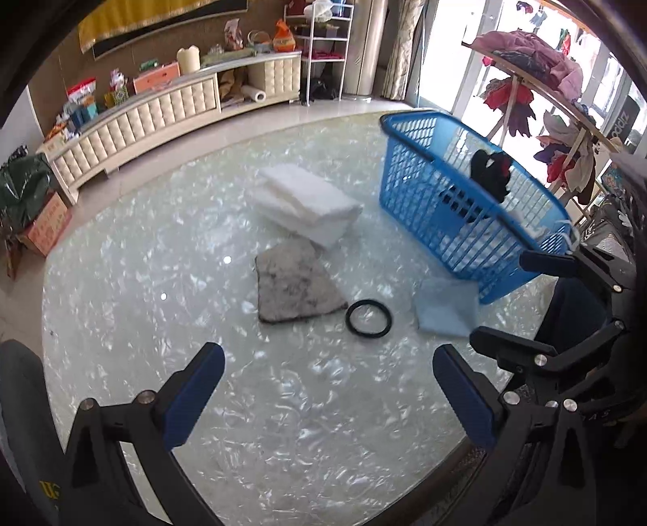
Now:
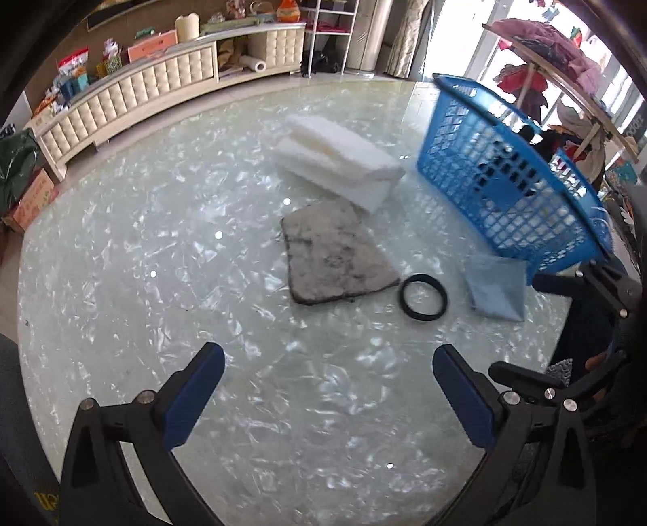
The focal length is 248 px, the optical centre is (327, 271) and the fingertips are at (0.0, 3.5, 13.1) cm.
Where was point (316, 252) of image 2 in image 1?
[279, 284]
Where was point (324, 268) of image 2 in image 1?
[285, 295]
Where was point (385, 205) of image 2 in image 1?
[343, 240]
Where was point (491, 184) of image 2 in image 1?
[438, 213]
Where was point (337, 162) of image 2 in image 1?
[298, 209]
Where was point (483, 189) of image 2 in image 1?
[432, 219]
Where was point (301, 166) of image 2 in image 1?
[271, 212]
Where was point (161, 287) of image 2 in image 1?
[164, 308]
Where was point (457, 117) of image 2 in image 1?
[402, 157]
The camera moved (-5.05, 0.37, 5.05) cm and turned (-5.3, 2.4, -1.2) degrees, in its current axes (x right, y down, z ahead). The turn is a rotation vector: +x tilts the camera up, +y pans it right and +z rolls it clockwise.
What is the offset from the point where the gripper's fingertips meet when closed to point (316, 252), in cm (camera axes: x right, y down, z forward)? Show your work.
Same point in image 1: (279, 284)
Lens distortion: small
Corrected for the turn = (279, 284) rotated by (5.3, -2.4, 1.2) degrees = (268, 260)
Shift in x = 268 − 316 = -48 px
Pixels from centre = 268 − 327 = -59 px
Depth = (focal length × move right − pixels from centre × move ahead) / shift = (248 × (-5.05) − (-59) × 5.05) / (-48) = (-1252.4 − (-297.95)) / (-48) = -954.45 / (-48) = 19.9 cm
Right of the camera = (x − centre x) × depth / focal length = (316 − 327) × 19.9 / 248 = -0.9 cm
Down from the camera = (y − centre y) × depth / focal length = (252 − 271) × 19.9 / 248 = -1.5 cm
Offset = (right, down, depth) − fingertips = (-0.9, -1.5, 19.9) − (0.0, 3.5, 13.1) = (-0.9, -5.0, 6.8) cm
Between the fingers? no
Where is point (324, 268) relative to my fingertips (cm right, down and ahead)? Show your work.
Same point in image 1: (285, 295)
Lens distortion: small
Corrected for the turn = (285, 295) rotated by (5.3, -2.4, 1.2) degrees = (274, 271)
Shift in x = 274 − 324 = -50 px
Pixels from centre = 274 − 327 = -53 px
Depth = (focal length × move right − pixels from centre × move ahead) / shift = (248 × (-5.05) − (-53) × 5.05) / (-50) = (-1252.4 − (-267.65)) / (-50) = -984.75 / (-50) = 19.7 cm
Right of the camera = (x − centre x) × depth / focal length = (324 − 327) × 19.7 / 248 = -0.2 cm
Down from the camera = (y − centre y) × depth / focal length = (268 − 271) × 19.7 / 248 = -0.2 cm
Offset = (right, down, depth) − fingertips = (-0.2, -0.2, 19.7) − (0.0, 3.5, 13.1) = (-0.2, -3.7, 6.6) cm
Between the fingers? no
